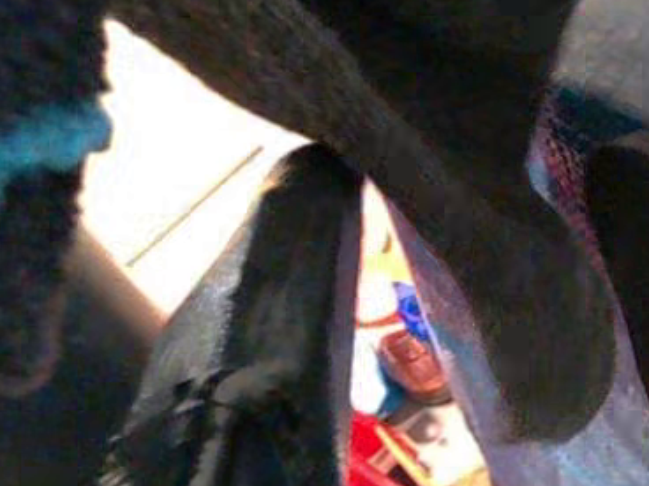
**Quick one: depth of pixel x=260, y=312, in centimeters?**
6.3

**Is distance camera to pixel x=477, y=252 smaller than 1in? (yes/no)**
no

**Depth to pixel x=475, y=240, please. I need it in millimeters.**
89

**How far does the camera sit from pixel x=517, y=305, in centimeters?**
10.0

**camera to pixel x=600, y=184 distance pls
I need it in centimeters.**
9.0

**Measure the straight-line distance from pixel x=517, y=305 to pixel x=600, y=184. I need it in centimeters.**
2.1

